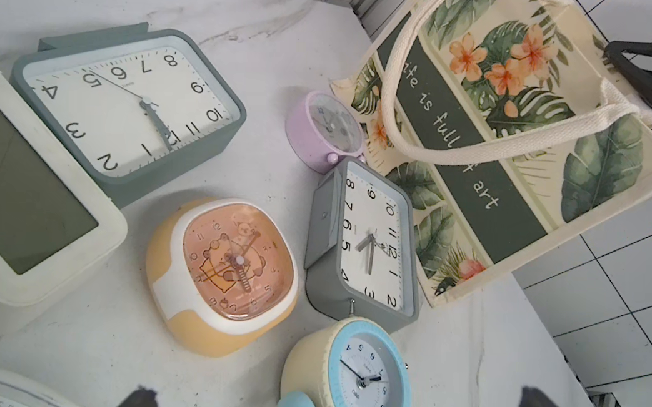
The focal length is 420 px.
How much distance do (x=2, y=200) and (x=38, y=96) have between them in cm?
7.3

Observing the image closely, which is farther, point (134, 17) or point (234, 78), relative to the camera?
point (234, 78)

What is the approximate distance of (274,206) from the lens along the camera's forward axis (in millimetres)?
384

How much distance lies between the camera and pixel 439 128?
1.402ft

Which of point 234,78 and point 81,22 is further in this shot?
point 234,78

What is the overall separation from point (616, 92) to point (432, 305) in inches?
10.04

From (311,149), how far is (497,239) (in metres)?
0.196

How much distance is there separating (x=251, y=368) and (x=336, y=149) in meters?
0.207

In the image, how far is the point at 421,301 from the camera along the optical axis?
1.496 ft

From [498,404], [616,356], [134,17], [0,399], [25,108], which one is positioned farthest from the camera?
[616,356]

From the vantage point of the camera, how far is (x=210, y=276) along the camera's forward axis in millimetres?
273

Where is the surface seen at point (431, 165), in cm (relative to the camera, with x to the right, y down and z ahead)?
(11.0, -3.8, 43.6)

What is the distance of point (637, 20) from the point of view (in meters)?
0.532

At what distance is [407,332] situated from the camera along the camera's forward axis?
42.2 centimetres

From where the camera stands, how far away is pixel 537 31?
0.355 m

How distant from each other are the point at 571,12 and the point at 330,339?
0.341m

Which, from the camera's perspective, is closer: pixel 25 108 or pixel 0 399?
pixel 0 399

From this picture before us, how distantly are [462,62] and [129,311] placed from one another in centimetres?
34.7

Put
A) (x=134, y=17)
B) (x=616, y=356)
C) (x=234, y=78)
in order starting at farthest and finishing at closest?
(x=616, y=356)
(x=234, y=78)
(x=134, y=17)

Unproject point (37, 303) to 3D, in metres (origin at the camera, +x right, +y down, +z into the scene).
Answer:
(-0.134, 0.043, 0.201)

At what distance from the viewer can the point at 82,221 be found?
0.748ft

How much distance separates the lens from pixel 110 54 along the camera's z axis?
0.974ft

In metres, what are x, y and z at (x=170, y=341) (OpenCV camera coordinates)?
(-0.099, 0.082, 0.276)
